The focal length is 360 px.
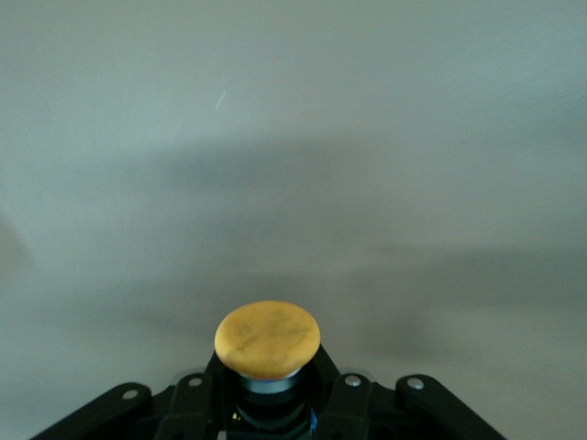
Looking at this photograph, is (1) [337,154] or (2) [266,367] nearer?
(2) [266,367]

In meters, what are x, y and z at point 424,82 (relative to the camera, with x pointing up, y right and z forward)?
(0.077, 0.070, 0.193)

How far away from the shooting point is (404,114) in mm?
200

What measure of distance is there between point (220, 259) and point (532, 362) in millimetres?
212

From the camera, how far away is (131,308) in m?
0.282

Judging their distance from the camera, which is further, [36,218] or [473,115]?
[36,218]

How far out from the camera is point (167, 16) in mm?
217

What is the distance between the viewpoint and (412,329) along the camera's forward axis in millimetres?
232

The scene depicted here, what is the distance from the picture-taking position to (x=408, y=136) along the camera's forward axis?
7.97 inches

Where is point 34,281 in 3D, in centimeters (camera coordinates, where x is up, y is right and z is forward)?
(-5.1, -22.2, 29.9)

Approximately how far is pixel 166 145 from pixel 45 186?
0.367 feet

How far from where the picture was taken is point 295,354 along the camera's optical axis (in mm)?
127

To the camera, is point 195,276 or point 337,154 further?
point 195,276

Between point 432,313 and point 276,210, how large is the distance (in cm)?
12.0

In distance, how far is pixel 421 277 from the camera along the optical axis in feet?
0.727

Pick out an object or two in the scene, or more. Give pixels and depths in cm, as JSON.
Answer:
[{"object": "round orange cap", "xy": [269, 340], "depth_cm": 13.2}]

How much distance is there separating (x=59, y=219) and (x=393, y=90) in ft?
0.862

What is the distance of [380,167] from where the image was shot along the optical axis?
21.1cm
